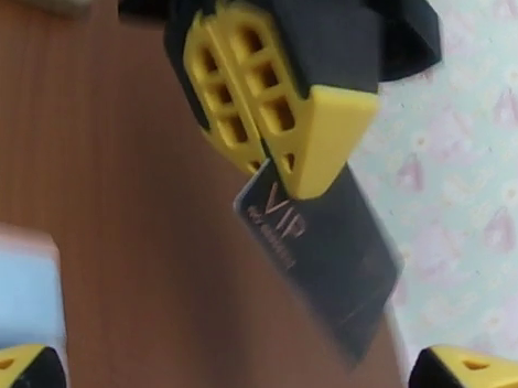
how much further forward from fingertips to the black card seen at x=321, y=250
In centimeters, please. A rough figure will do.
5 centimeters

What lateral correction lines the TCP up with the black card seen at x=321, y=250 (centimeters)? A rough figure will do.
right 2 centimeters

